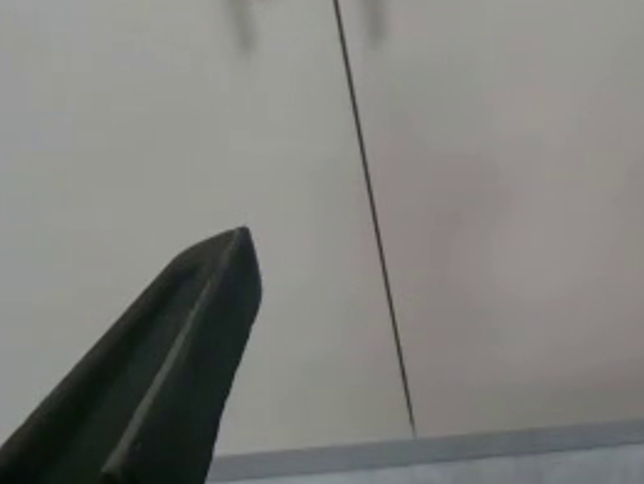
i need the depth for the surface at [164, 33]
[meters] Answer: 0.523 meters
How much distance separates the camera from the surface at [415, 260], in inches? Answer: 24.4 inches
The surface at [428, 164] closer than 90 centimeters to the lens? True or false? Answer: true
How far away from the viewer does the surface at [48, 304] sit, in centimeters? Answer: 67.1 centimeters
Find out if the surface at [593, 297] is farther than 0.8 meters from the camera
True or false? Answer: false
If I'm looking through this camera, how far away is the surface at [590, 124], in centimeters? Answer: 53.6 centimeters
